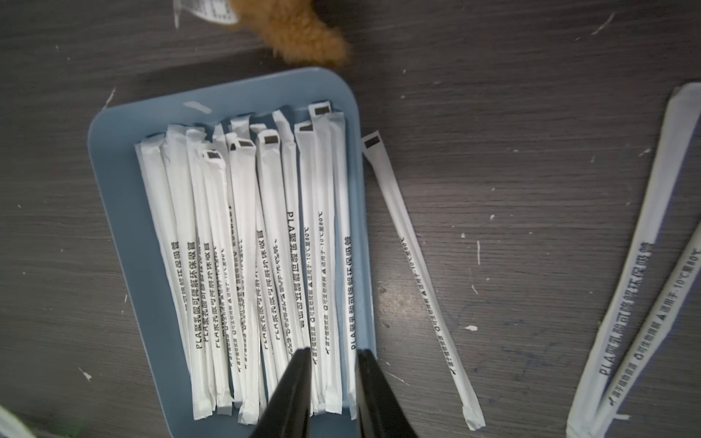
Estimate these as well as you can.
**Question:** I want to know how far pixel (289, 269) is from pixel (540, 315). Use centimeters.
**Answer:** ~18.4 cm.

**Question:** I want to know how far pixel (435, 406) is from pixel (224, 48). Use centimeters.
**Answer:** ~31.1 cm.

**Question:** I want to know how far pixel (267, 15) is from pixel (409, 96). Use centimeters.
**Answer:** ~9.2 cm.

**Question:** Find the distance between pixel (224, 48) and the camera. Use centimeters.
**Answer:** ~17.8 cm.

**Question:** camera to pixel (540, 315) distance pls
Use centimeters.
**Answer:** ~17.4 cm.

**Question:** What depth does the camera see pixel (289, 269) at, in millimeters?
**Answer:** ~190 mm.

